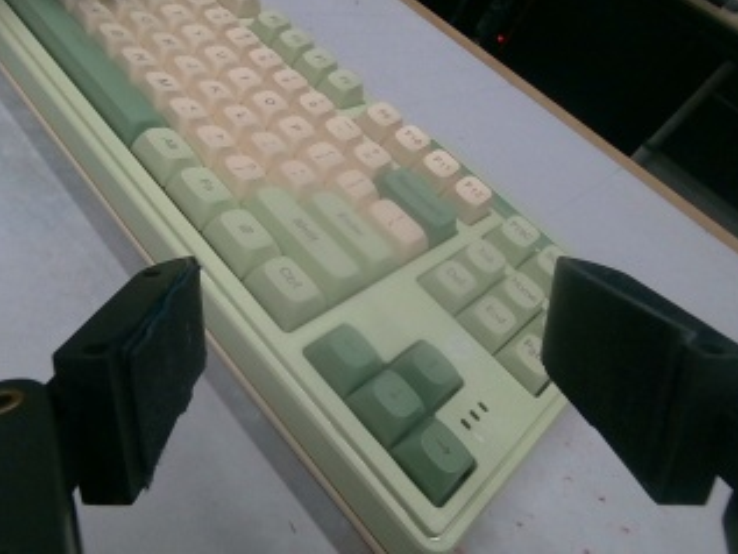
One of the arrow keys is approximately 1.6 centimetres in width.
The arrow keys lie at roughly 14.4 centimetres from the camera.
